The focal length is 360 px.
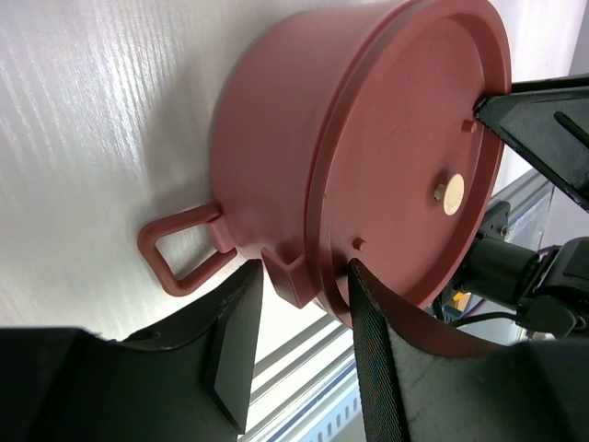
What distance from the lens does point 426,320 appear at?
0.085 meters

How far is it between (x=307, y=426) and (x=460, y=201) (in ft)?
0.701

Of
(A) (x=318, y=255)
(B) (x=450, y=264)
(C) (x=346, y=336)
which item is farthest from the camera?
(C) (x=346, y=336)

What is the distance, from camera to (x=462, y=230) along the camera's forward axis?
20.9 cm

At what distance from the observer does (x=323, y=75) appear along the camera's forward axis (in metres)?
0.110

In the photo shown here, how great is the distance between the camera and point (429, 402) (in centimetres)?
5.5

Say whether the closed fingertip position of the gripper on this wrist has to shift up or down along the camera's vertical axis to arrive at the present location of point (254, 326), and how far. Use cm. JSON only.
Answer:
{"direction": "down", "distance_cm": 1.8}

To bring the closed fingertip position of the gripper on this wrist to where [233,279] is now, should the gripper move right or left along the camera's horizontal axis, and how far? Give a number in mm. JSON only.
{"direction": "left", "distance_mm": 23}

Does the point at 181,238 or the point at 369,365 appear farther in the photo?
the point at 181,238

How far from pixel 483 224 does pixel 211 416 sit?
381 millimetres

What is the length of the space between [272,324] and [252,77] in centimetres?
14.5

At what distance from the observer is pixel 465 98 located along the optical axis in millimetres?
167

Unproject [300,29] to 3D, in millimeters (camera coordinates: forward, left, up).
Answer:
(135, 0, 73)

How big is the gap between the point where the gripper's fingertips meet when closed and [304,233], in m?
0.038

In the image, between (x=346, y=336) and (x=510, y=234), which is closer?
(x=346, y=336)

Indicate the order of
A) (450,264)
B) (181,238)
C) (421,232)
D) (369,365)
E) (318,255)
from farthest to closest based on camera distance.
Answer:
1. (450,264)
2. (421,232)
3. (181,238)
4. (318,255)
5. (369,365)

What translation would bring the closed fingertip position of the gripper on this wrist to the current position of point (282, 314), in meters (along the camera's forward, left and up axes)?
(0.075, 0.011, -0.039)

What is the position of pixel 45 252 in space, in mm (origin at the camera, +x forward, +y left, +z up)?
(126, 90, -11)

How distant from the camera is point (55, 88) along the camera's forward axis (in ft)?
0.373

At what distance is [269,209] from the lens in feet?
0.416

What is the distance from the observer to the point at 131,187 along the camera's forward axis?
5.48 inches

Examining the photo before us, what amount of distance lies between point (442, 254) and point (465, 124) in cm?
7.4

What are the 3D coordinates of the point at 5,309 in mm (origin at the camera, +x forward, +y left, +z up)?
(123, 102, -31)

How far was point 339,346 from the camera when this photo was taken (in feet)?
0.917

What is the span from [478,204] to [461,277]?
7.44 inches

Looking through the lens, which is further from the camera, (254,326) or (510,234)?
(510,234)

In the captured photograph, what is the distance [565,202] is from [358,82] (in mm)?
620
